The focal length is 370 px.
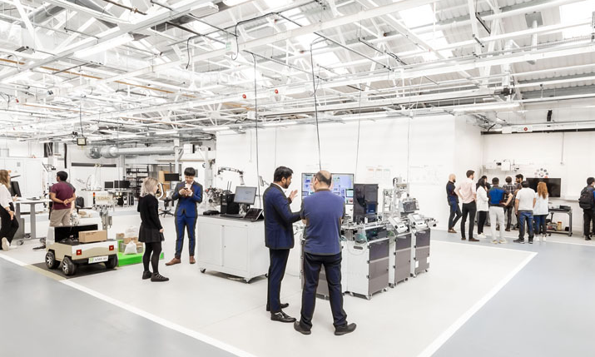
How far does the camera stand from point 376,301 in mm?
3923

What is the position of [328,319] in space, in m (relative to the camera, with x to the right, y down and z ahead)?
(0.29, 1.31, 3.43)

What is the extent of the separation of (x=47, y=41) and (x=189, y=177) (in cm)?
296

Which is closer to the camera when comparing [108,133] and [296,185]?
[296,185]

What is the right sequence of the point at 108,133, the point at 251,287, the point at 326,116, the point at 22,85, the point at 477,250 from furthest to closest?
the point at 108,133 → the point at 326,116 → the point at 22,85 → the point at 477,250 → the point at 251,287

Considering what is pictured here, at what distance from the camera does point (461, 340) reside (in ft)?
9.86

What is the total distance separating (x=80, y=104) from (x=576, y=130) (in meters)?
12.8

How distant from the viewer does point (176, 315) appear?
11.4ft

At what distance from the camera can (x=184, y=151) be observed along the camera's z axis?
13200 millimetres

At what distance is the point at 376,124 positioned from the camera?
10.2m

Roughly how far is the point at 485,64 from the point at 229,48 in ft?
11.2

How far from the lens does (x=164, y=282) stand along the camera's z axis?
453 centimetres

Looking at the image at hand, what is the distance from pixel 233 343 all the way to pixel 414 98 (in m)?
6.05

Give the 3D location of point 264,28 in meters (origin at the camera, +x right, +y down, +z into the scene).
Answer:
(-0.61, -2.74, 6.71)

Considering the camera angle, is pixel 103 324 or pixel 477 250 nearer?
pixel 103 324

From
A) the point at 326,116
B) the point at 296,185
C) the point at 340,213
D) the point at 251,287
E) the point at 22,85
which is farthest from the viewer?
the point at 296,185

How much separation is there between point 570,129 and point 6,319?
11353mm

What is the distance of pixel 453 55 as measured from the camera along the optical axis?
701cm

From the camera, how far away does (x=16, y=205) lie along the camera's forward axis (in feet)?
24.3

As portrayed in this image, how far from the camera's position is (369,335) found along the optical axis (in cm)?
308

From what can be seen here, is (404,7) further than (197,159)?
No

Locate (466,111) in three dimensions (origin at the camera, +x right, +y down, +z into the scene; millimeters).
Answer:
(3810, -1501, 8187)

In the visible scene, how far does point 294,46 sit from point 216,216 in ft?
12.2
